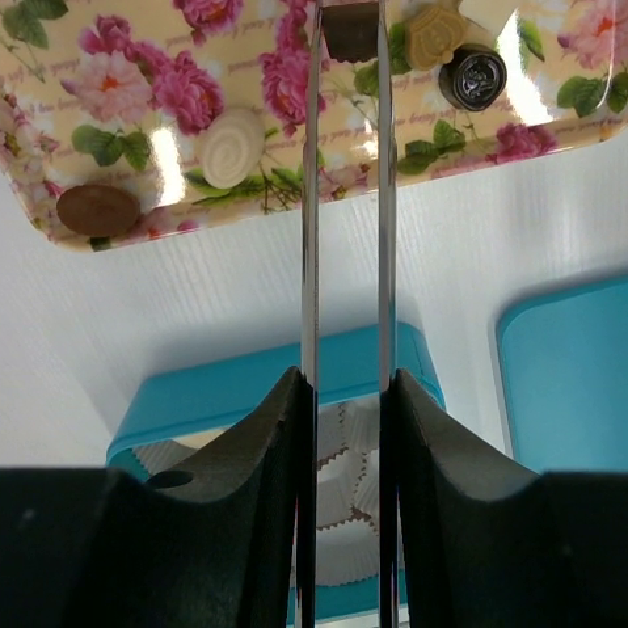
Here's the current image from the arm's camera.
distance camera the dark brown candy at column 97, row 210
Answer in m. 0.240 m
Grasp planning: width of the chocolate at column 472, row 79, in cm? 2.5 cm
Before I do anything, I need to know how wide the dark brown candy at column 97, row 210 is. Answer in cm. 2.4 cm
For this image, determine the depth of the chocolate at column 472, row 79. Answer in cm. 22.3 cm
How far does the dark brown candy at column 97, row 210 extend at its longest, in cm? 3.8 cm
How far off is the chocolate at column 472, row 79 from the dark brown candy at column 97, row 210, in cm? 18.1 cm
